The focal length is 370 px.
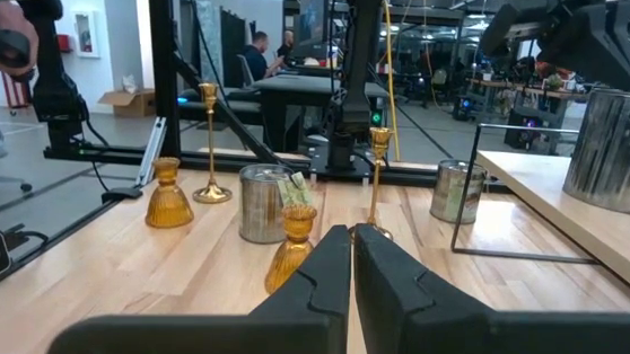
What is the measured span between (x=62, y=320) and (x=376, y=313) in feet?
1.236

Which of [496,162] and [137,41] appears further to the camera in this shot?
[137,41]

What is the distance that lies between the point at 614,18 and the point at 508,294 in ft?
0.975

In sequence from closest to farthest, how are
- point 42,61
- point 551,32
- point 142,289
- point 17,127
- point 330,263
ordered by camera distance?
point 330,263, point 551,32, point 142,289, point 42,61, point 17,127

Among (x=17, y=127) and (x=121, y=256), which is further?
(x=17, y=127)

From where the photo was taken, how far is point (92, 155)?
0.788 meters

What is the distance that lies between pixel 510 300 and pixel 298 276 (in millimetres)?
424

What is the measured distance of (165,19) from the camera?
0.689 metres

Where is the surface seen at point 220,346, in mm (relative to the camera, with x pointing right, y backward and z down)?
(-9, -35, 16)

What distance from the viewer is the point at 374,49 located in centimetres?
67.1

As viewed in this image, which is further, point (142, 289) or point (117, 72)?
point (117, 72)

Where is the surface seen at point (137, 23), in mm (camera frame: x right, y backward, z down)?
(-2572, -5280, -2231)

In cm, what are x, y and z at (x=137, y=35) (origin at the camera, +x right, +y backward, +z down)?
(-258.9, -531.7, -206.5)

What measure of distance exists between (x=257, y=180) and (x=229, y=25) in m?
5.318

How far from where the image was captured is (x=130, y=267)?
16.82 inches

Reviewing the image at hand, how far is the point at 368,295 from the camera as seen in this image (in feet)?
0.275

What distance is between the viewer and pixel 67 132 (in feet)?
2.543

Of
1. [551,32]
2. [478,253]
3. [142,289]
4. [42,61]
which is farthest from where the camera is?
[42,61]

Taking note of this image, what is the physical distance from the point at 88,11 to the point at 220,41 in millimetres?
1702

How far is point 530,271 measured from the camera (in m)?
0.472

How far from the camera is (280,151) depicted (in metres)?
1.284

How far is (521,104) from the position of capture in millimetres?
5085
